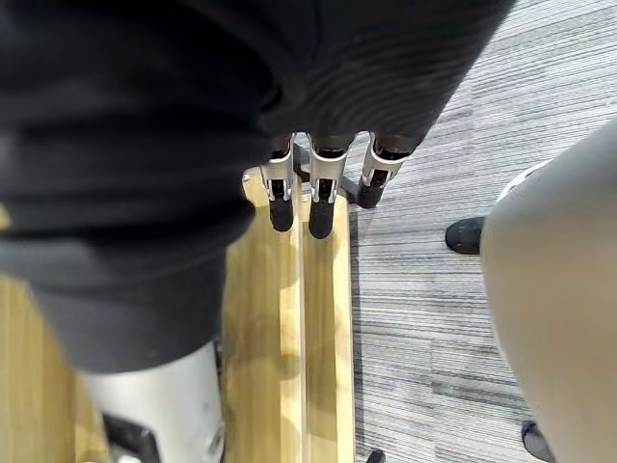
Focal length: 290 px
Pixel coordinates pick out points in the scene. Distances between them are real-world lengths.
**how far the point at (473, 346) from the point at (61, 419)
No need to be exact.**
Roughly 24 inches in a straight line.

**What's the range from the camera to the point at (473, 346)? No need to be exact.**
That's 20 inches.

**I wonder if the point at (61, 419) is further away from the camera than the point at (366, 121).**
Yes.

